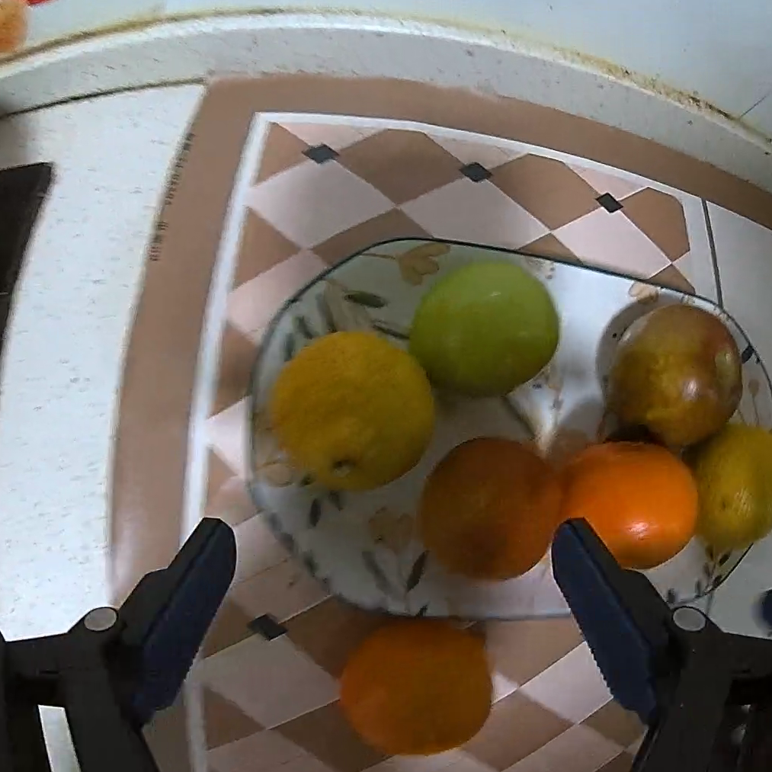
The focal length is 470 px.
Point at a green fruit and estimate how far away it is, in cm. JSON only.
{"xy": [483, 332], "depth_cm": 15.9}
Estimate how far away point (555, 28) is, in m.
0.184
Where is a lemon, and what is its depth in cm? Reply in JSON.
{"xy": [351, 404], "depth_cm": 14.3}
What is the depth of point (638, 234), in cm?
23.4
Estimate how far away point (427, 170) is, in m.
0.226
